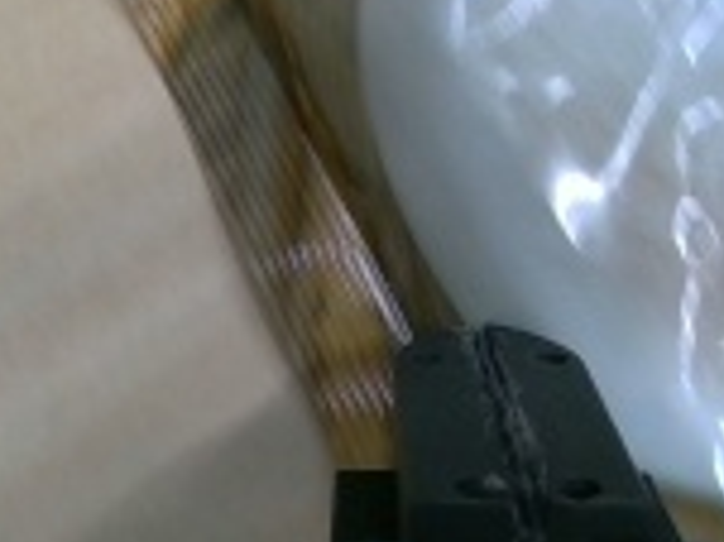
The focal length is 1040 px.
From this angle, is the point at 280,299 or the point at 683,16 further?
the point at 683,16

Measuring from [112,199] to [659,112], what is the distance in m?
0.070

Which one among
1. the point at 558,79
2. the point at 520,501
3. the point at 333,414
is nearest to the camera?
the point at 520,501

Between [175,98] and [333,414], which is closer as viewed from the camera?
[333,414]

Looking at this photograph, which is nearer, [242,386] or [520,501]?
[520,501]

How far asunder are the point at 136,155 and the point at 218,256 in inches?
0.75

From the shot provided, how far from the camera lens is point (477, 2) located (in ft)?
0.430

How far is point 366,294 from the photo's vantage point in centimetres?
12.1

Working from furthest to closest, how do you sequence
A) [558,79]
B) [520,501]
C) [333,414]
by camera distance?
[558,79] > [333,414] > [520,501]

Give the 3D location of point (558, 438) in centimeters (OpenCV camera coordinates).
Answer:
(1.7, 1.4, 8.8)

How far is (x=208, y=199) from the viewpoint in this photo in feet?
0.395

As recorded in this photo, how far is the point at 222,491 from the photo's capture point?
11.8 cm

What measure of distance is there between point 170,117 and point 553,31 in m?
0.050

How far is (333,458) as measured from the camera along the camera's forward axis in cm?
10.8

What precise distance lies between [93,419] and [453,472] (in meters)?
0.053

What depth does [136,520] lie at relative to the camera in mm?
115

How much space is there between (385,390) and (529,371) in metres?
0.018

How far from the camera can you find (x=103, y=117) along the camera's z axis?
0.134 meters

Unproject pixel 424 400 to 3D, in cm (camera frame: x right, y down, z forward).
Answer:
(0.6, 1.2, 9.3)

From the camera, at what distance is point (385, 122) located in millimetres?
129

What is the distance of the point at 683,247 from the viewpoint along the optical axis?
129 mm

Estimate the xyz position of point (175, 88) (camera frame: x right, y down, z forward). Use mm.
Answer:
(-24, -23, 134)

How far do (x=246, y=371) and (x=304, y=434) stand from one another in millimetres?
20
